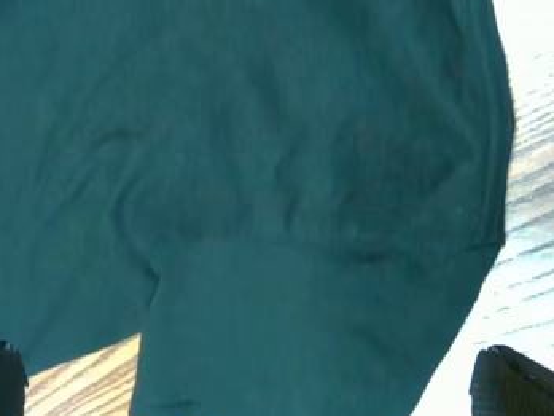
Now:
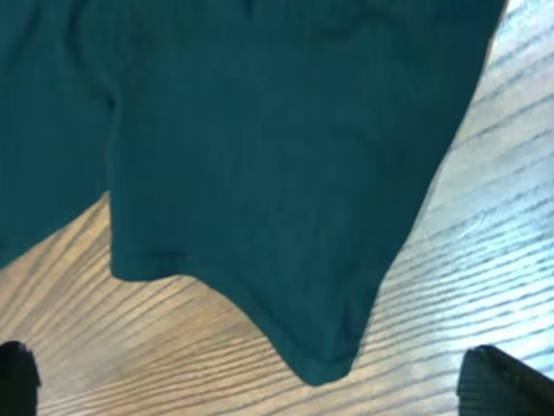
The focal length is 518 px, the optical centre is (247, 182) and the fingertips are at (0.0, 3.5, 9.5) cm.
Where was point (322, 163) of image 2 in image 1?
[338, 352]
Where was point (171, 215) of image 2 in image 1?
[191, 370]
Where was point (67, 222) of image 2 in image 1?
[81, 355]
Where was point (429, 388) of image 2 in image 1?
out of view
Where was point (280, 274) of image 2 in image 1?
out of view
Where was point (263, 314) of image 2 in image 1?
out of view
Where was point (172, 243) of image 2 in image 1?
[190, 392]
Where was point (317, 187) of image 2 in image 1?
[331, 370]
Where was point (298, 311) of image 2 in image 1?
out of view
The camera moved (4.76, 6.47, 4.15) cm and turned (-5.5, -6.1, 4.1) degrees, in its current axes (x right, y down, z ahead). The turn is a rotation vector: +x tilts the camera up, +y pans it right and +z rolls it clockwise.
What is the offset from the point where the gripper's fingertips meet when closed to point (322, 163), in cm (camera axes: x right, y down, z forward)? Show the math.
Match in image 1: (338, 352)
Lens distortion: small
Without the rotation = (338, 352) rotated by (5.5, 6.1, -4.1) degrees = (403, 293)
Parallax in y = 293 - 163 = 130 px
Pixels from centre = 293 - 182 = 111 px
Depth = (focal length * move down - pixels from centre * move ahead) / parallax = (518 * 6.47 - 111 * 4.15) / 130 = (3351.46 - 460.65) / 130 = 2890.81 / 130 = 22.2 cm
Right of the camera = (x - centre x) * depth / focal length = (322 - 247) * 22.2 / 518 = 3.2 cm
Down from the camera = (y - centre y) * depth / focal length = (163 - 182) * 22.2 / 518 = -0.8 cm
Offset = (right, down, depth) - fingertips = (3.2, -0.8, 22.2) - (0.0, 3.5, 9.5) = (3.2, -4.3, 12.7) cm
Would the fingertips close on that exact spot? no
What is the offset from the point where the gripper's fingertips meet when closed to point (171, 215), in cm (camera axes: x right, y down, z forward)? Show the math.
Match in image 1: (191, 370)
Lens distortion: small
Without the rotation = (191, 370) rotated by (5.5, 6.1, -4.1) degrees = (259, 316)
Parallax in y = 316 - 215 = 101 px
Pixels from centre = 316 - 182 = 134 px
Depth = (focal length * move down - pixels from centre * move ahead) / parallax = (518 * 6.47 - 134 * 4.15) / 101 = (3351.46 - 556.1) / 101 = 2795.36 / 101 = 27.7 cm
Right of the camera = (x - centre x) * depth / focal length = (171 - 247) * 27.7 / 518 = -4.1 cm
Down from the camera = (y - centre y) * depth / focal length = (215 - 182) * 27.7 / 518 = 1.8 cm
Offset = (right, down, depth) - fingertips = (-4.1, 1.8, 27.7) - (0.0, 3.5, 9.5) = (-4.1, -1.7, 18.2) cm
Would the fingertips close on that exact spot? no
